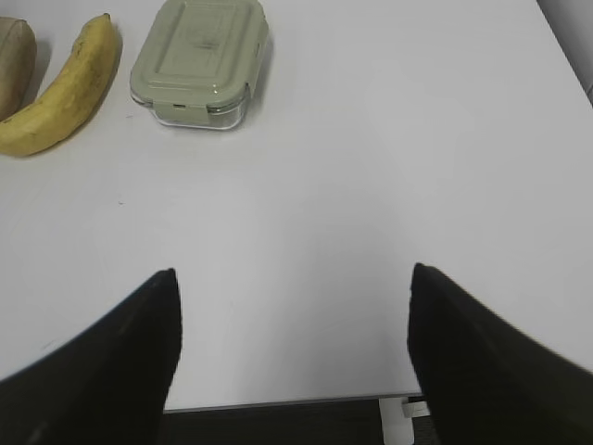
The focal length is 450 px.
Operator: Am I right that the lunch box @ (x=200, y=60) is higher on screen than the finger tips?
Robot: Yes
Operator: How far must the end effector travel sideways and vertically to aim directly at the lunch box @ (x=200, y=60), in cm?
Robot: Left 7 cm, then up 2 cm
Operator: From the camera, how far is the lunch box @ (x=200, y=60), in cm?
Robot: ~39 cm
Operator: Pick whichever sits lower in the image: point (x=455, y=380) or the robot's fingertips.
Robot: Point (x=455, y=380)
